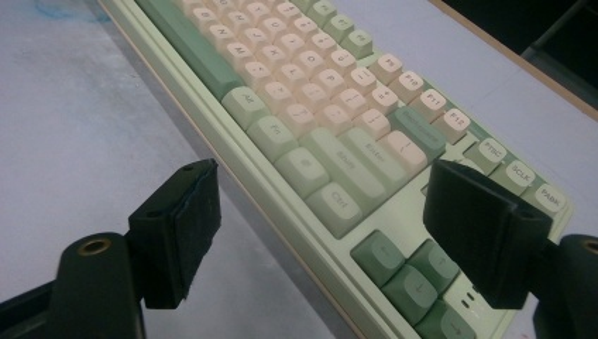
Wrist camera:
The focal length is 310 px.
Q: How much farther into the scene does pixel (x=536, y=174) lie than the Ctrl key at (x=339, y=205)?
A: It's 4.7 cm deeper.
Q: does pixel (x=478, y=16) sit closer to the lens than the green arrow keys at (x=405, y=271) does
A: No
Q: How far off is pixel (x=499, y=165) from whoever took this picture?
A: It's about 17.9 cm away.
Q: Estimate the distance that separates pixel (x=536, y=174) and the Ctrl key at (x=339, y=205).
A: Close to 13.5 cm.
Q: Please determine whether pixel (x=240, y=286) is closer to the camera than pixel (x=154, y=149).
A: Yes
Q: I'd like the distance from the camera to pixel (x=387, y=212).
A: Depth: 14.8 cm.
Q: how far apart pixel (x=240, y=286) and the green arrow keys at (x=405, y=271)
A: Around 7.1 cm.
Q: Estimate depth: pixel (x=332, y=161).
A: It's 15.0 cm away.
